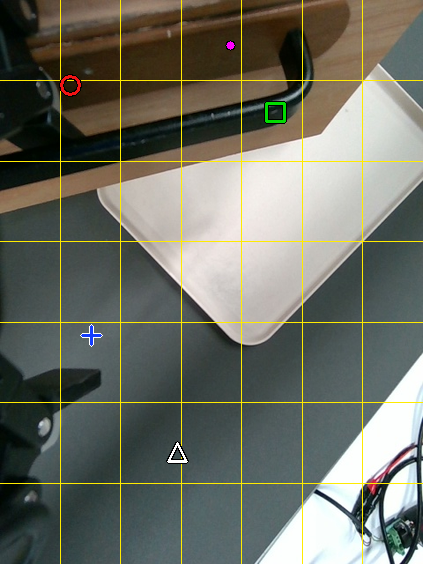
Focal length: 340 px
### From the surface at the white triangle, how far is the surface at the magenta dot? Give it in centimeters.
37.1 cm

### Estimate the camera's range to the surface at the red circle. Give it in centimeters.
12.7 cm

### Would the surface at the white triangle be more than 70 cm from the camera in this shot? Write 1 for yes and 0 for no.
0

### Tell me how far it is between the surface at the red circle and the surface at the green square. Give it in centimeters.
7.9 cm

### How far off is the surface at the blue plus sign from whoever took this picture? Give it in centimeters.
37.9 cm

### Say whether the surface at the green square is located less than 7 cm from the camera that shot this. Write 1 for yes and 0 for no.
0

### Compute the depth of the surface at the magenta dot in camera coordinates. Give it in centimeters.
13.0 cm

